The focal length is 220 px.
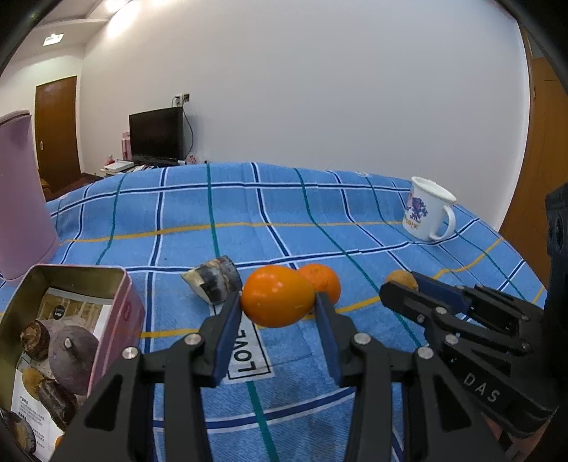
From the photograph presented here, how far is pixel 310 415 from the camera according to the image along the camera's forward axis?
112 mm

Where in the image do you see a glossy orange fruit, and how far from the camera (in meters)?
(277, 297), 0.106 meters

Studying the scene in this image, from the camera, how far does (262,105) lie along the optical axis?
121.9 cm

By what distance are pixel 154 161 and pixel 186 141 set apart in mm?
359

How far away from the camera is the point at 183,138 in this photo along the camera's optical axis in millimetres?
1468

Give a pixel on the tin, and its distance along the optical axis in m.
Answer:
[117,302], 0.120 m

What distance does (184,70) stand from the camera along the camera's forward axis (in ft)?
4.033

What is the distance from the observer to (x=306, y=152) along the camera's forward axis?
1278 mm

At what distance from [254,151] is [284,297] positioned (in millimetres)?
1468

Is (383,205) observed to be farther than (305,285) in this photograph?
Yes

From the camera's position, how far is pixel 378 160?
112.6 centimetres

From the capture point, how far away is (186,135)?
150.9 cm

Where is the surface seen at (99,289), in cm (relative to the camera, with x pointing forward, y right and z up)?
(15.5, -17.4, -4.5)

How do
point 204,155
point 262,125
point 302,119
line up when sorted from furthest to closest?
point 204,155
point 262,125
point 302,119

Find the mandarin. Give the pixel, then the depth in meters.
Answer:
(321, 281), 0.182 meters

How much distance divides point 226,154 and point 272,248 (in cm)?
144.4

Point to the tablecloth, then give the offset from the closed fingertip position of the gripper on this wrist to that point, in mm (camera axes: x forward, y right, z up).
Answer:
(355, 227), offset (211, 128, 60)

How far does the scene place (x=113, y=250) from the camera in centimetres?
22.4

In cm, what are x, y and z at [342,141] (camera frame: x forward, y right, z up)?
(116.0, 38.5, 61.1)

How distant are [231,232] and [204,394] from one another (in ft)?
0.673
